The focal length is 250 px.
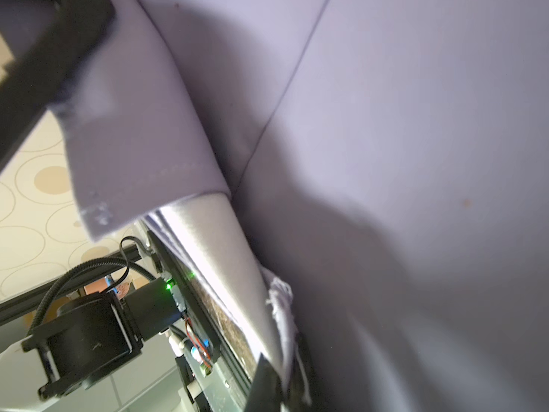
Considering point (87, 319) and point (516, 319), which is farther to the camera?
point (87, 319)

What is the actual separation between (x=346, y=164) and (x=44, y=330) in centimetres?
35.7

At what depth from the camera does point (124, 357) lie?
0.308 m

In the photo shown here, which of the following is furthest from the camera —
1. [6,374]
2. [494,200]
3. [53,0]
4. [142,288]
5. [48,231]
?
[48,231]

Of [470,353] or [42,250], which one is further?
[42,250]

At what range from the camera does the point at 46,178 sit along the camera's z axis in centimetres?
46.3

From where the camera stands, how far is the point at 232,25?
0.236 ft

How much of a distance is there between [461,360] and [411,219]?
0.138 feet

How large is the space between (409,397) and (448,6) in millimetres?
109

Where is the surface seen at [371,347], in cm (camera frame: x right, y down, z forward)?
(3.7, 5.1, 9.5)

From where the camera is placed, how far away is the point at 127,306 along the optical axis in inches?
12.94

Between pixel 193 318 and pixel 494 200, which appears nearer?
pixel 494 200

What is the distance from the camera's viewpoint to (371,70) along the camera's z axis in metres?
0.051

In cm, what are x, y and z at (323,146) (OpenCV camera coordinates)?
(1.3, -1.4, 6.6)

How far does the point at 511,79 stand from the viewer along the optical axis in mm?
40

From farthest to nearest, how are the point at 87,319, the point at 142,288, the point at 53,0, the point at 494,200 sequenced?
the point at 142,288, the point at 87,319, the point at 53,0, the point at 494,200

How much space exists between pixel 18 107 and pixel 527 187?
11.1 centimetres

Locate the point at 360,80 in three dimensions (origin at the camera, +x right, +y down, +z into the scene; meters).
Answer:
(0.018, -0.025, 0.053)

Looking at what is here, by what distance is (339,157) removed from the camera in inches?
2.50

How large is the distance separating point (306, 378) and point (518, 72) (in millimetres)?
79

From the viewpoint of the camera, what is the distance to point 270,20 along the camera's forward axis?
6.2cm

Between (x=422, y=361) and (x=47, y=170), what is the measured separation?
59.4 centimetres

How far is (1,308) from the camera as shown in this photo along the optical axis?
1.758 feet
